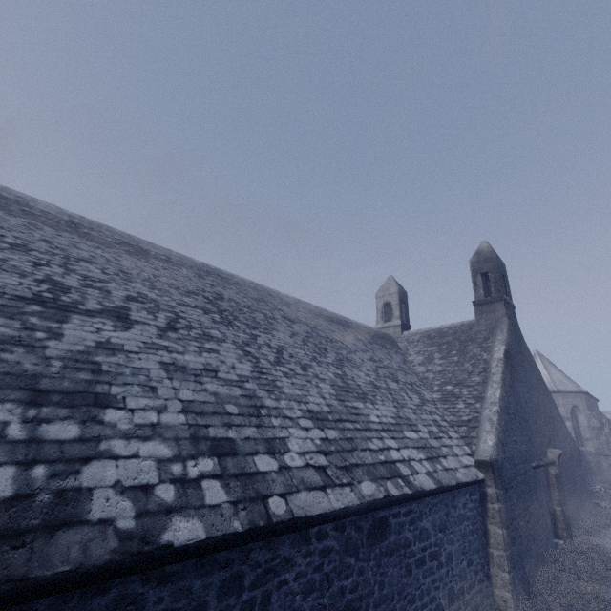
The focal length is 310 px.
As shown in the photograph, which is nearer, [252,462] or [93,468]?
[93,468]

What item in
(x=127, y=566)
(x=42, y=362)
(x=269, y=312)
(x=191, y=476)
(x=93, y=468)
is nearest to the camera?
(x=127, y=566)

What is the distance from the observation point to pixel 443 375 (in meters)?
12.5

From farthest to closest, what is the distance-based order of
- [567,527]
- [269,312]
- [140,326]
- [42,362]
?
[567,527] → [269,312] → [140,326] → [42,362]

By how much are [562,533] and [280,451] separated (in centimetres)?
1356

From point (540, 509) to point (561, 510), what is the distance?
2.19m

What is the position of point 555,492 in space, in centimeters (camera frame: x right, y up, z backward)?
(963, -720, -1179)

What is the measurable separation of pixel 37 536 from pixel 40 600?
1.48ft

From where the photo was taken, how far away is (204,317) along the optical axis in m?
7.29

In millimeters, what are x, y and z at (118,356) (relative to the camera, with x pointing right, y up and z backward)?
(-2742, -750, -4488)

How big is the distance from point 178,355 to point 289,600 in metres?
3.70

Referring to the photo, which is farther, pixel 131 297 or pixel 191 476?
pixel 131 297

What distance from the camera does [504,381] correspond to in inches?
412

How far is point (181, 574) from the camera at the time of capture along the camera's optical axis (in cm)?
291

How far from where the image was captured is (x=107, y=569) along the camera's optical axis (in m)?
2.41

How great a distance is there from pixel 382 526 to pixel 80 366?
16.8 feet

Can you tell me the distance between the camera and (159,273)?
8445 mm

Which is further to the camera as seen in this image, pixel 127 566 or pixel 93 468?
pixel 93 468

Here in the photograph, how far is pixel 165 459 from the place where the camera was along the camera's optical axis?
3457mm

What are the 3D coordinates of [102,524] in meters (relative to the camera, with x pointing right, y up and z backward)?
(-1.73, -1.87, -2.61)

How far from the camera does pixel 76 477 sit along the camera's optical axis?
2.82 meters

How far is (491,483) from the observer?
7.61 metres

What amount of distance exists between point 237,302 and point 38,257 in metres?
4.81
